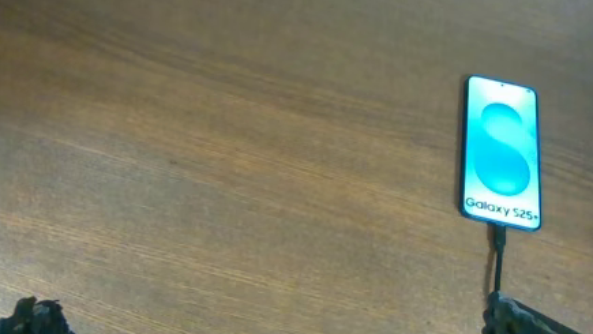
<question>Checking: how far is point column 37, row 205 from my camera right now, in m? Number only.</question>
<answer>0.360</answer>
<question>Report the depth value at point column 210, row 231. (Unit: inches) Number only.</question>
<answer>14.7</answer>
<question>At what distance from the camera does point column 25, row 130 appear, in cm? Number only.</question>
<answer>38.3</answer>
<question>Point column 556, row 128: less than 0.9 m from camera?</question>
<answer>yep</answer>
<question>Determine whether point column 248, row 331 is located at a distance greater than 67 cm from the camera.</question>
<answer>nope</answer>
